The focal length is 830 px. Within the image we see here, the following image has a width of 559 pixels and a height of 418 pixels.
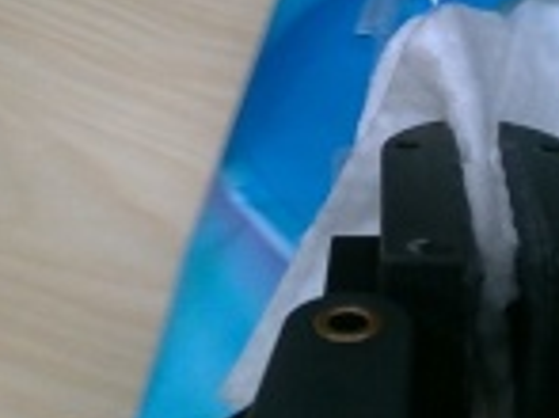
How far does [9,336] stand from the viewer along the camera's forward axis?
21.1cm

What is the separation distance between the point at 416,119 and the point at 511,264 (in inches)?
1.29

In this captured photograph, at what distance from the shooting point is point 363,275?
0.279ft

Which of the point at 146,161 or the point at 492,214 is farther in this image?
the point at 146,161

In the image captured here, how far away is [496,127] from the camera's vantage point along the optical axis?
10.6cm

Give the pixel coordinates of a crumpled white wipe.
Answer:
(519,62)

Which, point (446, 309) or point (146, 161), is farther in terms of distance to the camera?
point (146, 161)

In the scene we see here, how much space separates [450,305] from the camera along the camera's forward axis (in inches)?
2.90

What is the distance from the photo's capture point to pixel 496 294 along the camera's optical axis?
3.35 inches

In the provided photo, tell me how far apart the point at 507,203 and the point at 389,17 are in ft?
0.287

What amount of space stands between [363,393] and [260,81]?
0.123 meters

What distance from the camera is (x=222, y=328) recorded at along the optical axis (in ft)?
0.486

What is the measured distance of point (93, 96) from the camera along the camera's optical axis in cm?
25.0

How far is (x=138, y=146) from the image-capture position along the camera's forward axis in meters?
0.239

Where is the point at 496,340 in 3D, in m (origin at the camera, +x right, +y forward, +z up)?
(0.023, 0.085, -0.014)

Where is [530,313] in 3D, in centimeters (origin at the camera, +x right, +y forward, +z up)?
(2.4, 7.7, -1.0)

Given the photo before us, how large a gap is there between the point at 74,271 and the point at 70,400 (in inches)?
1.32
